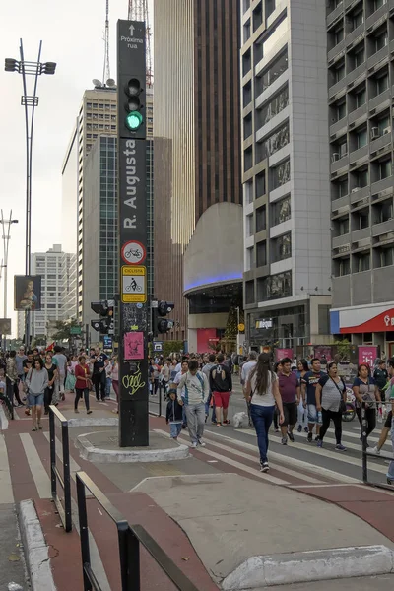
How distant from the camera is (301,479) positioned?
959 centimetres

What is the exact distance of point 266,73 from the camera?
5788 cm

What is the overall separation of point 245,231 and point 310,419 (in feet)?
158

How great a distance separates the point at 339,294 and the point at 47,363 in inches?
1281

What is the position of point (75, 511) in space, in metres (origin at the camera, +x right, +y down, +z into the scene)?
(-1.25, 2.22, 6.83)

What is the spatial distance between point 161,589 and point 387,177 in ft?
133

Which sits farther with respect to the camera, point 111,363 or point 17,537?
point 111,363

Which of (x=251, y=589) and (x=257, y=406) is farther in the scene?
(x=257, y=406)

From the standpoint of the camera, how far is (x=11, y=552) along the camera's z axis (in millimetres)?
6055

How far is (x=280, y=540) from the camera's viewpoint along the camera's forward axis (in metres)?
5.36

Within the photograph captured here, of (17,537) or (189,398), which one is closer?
(17,537)

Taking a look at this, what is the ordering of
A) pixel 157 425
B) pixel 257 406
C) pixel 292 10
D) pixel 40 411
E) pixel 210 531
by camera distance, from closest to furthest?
pixel 210 531, pixel 257 406, pixel 40 411, pixel 157 425, pixel 292 10

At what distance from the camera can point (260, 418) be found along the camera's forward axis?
33.0 feet

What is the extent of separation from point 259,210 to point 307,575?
5429 centimetres

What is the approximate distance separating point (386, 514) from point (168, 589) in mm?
4335

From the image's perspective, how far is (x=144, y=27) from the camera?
1151cm

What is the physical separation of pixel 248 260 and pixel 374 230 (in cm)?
2017

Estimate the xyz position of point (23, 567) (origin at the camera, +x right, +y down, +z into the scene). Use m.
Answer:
(-1.47, 2.30, 5.61)

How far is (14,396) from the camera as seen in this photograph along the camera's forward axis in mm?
22906

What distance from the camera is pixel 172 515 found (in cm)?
631

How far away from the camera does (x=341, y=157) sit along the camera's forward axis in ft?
154

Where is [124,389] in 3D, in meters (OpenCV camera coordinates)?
(-1.20, 1.56, 11.05)

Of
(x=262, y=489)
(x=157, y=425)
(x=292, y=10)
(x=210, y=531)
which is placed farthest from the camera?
(x=292, y=10)
